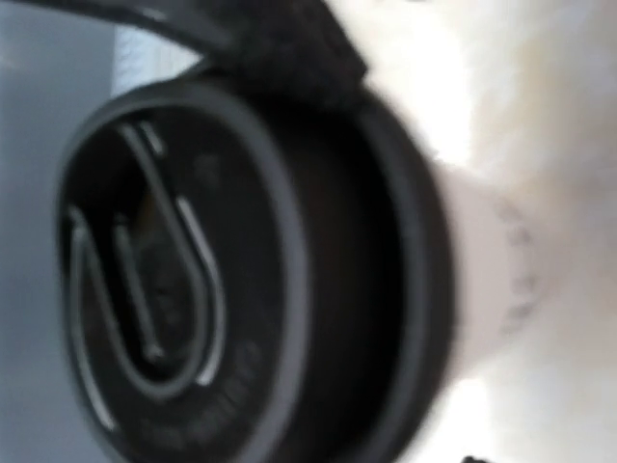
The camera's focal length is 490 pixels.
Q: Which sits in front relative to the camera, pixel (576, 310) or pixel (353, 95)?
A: Comparing pixel (576, 310) and pixel (353, 95), the smaller distance from the camera belongs to pixel (353, 95).
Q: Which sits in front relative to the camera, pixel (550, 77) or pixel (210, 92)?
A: Comparing pixel (550, 77) and pixel (210, 92), the smaller distance from the camera belongs to pixel (210, 92).
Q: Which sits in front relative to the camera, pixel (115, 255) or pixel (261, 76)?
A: Comparing pixel (115, 255) and pixel (261, 76), the smaller distance from the camera belongs to pixel (261, 76).
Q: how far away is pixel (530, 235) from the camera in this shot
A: Looking through the camera, pixel (530, 235) is about 15.3 cm away.
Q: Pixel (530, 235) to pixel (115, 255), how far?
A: The distance separating pixel (530, 235) and pixel (115, 255) is roughly 12.6 cm.
